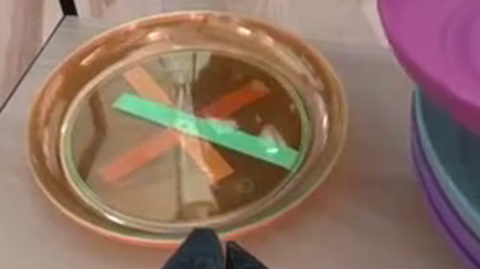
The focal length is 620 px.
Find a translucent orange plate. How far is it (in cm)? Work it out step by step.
Location: (191, 111)
Edges: (28, 151), (344, 101)
Apparent size = √((344 − 28)² + (151 − 101)²) = 320 px
True size ≈ 15.4 cm
Depth = focal length × true size ÷ apparent size = 620 × 15.4 ÷ 320 = 29.8 cm
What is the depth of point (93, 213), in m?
0.28
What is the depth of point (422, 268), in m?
0.25
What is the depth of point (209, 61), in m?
0.34
